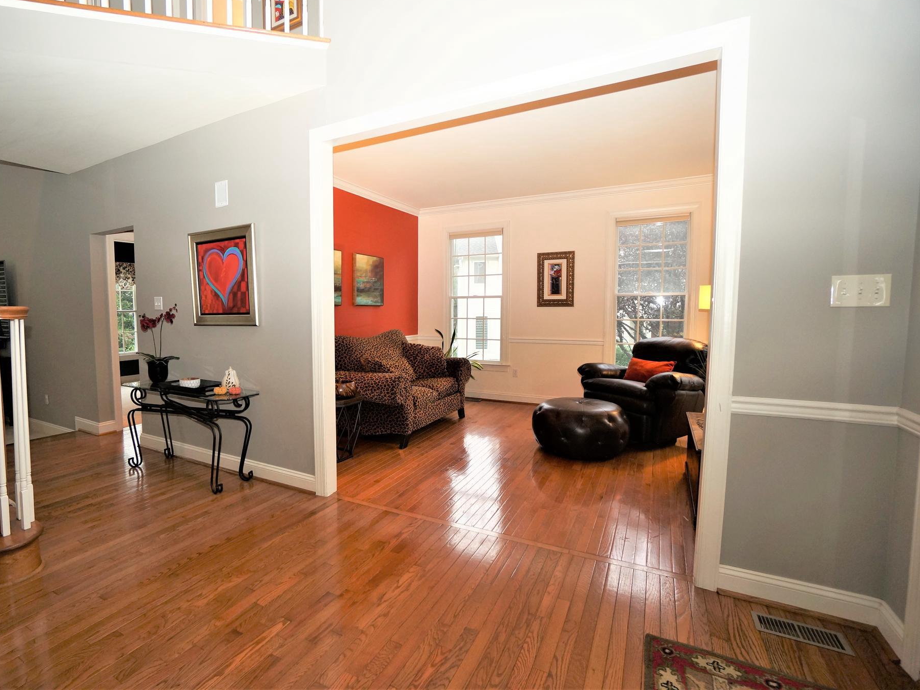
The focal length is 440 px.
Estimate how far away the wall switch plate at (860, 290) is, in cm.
172.7
